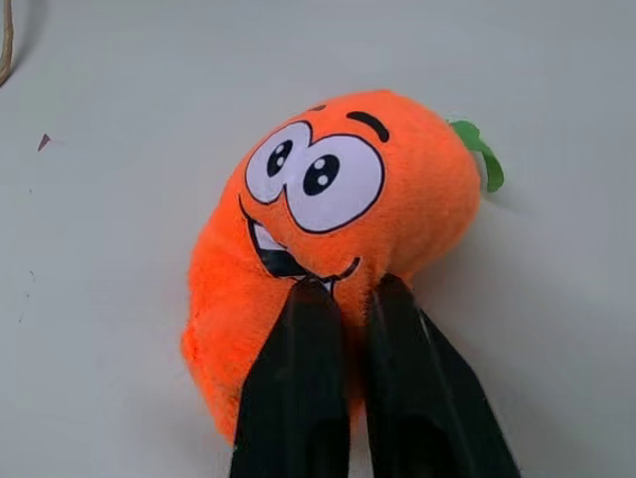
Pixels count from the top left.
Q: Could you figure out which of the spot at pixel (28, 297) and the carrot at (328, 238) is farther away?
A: spot at pixel (28, 297)
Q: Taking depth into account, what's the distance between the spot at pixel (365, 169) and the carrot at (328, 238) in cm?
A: 1.5
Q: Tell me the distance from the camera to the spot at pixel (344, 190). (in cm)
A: 8.9
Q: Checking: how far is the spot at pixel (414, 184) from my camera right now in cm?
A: 8.8
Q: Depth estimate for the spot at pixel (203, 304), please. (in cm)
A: 10.9
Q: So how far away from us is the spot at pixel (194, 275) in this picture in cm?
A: 11.6
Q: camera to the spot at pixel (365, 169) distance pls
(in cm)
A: 8.8
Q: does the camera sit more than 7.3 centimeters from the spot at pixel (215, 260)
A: Yes
